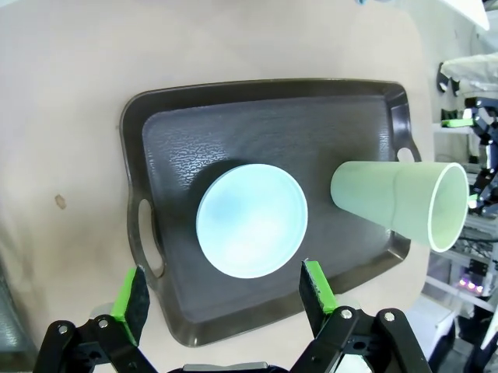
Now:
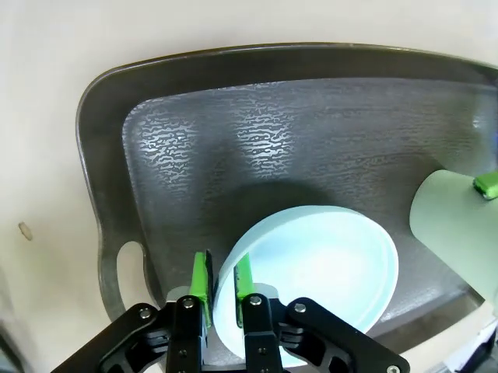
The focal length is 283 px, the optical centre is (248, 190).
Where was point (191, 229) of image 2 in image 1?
[182, 192]
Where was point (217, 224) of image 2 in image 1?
[198, 189]
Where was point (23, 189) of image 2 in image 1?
[63, 170]
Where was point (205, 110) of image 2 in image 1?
[190, 119]
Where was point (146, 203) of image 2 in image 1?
[154, 176]
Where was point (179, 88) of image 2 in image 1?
[176, 106]
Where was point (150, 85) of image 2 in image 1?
[162, 103]
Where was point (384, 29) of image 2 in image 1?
[294, 68]
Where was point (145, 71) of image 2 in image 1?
[162, 94]
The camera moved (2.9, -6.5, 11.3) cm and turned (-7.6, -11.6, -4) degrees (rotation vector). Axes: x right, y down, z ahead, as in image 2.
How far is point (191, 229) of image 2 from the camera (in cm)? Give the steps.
Same point in image 1: (182, 192)
Lens distortion: small
Corrected for the turn = (182, 192) rotated by (7.6, 11.6, 4) degrees = (242, 152)
Parallax in y = 152 - 229 = -77 px
Pixels from centre = 152 - 190 = -38 px
Depth = (focal length * move down - pixels from centre * move ahead) / parallax = (283 * (-6.5) - (-38) * 11.3) / (-77) = (-1839.5 - (-429.4)) / (-77) = -1410.1 / (-77) = 18.3 cm
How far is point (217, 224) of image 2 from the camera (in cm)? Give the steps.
Same point in image 1: (198, 189)
Lens distortion: small
Corrected for the turn = (198, 189) rotated by (7.6, 11.6, 4) degrees = (257, 150)
Parallax in y = 150 - 224 = -74 px
Pixels from centre = 150 - 190 = -40 px
Depth = (focal length * move down - pixels from centre * move ahead) / parallax = (283 * (-6.5) - (-40) * 11.3) / (-74) = (-1839.5 - (-452)) / (-74) = -1387.5 / (-74) = 18.8 cm
